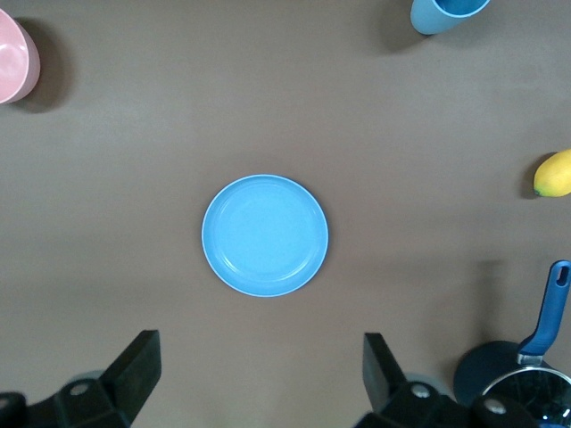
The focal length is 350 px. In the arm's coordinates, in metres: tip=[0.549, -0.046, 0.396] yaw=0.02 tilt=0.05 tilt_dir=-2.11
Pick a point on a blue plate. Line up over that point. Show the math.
Blue plate: pixel (265, 235)
Where the gripper would land: (285, 212)
Error right in the image ≈ -0.033 m
Error up in the image ≈ -0.037 m
Image right, in the arm's axes = (cos(yaw), sin(yaw)) = (cos(0.02), sin(0.02)) = (1.000, 0.020)
Image up, in the arm's axes = (-sin(yaw), cos(yaw)) = (-0.020, 1.000)
Move = error right × image right + error up × image up = -0.033 × (1.000, 0.020) + (-0.037) × (-0.020, 1.000) = (-0.032, -0.038) m
New position = tip + move = (0.549, -0.046) + (-0.032, -0.038) = (0.517, -0.084) m
Length of the move = √((-0.032)² + (-0.038)²) = 0.050 m
Lined up before moving (within 0.02 m)? 0.050 ≥ 0.02, so no
